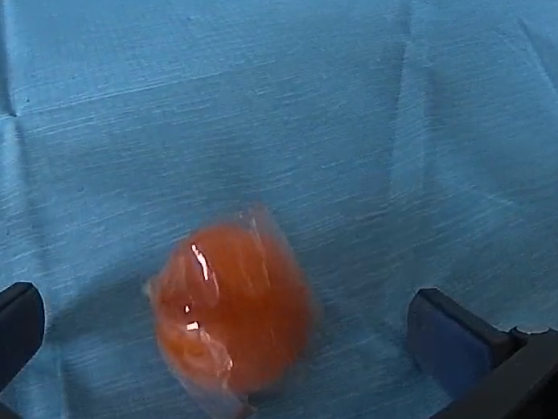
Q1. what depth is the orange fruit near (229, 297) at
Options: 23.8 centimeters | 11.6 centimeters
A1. 11.6 centimeters

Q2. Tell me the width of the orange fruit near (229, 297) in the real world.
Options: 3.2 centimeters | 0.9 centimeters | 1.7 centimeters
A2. 3.2 centimeters

